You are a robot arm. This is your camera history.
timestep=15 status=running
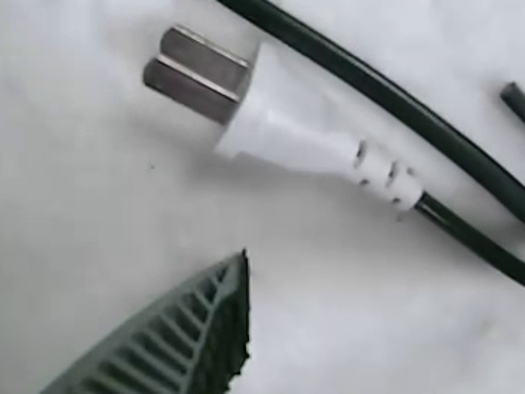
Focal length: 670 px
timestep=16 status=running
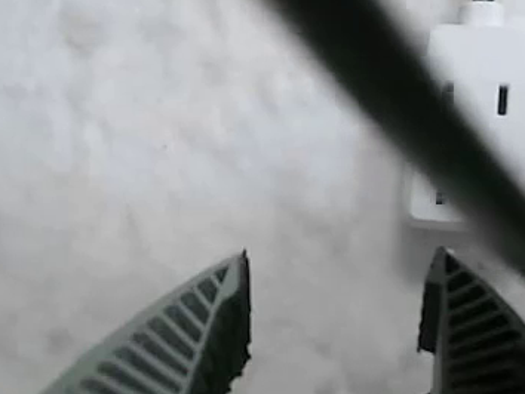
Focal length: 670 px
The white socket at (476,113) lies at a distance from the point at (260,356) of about 87 mm.
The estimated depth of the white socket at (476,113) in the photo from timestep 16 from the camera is 169 mm.
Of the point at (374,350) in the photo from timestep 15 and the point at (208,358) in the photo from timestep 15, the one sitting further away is the point at (374,350) in the photo from timestep 15.
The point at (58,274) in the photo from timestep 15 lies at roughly 146 mm from the camera.
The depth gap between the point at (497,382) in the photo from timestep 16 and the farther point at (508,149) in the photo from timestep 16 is 74 mm.
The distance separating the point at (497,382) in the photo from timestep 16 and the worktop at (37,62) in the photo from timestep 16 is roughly 171 mm.
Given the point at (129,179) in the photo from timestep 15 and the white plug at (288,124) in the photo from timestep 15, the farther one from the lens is the point at (129,179) in the photo from timestep 15.
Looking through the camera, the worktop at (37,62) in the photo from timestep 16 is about 211 mm away.
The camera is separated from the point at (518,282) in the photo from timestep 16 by 168 mm.
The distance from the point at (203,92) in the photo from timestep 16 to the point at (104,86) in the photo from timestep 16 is 33 mm.
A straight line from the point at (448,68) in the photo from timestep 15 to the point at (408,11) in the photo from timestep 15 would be 13 mm long.
